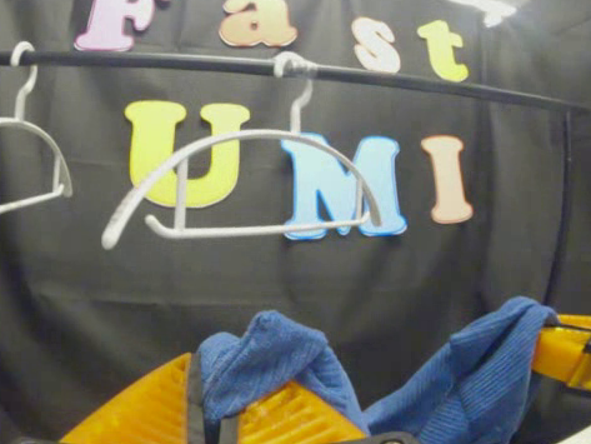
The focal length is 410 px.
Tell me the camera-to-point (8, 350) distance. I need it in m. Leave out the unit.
0.756
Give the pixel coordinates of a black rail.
(228, 63)
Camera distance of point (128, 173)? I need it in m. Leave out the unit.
0.904
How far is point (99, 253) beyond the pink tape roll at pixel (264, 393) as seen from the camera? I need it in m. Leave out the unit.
Not in frame.
